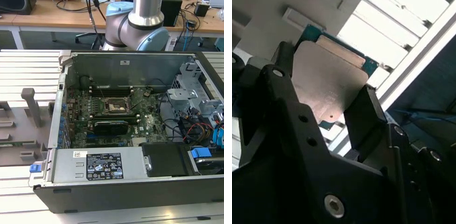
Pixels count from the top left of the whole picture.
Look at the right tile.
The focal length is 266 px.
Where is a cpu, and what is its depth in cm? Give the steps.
Position in the image: (335, 80)
Edges: (293, 56), (353, 99)
Apparent size = √((353 − 293)² + (99 − 56)²) = 74 px
Real size ≈ 4.2 cm
Distance from the camera = focal length × real size / apparent size = 266 × 4.2 / 74 = 15.1 cm
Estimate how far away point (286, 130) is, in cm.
7.9
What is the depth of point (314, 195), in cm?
6.0
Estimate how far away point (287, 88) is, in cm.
10.2
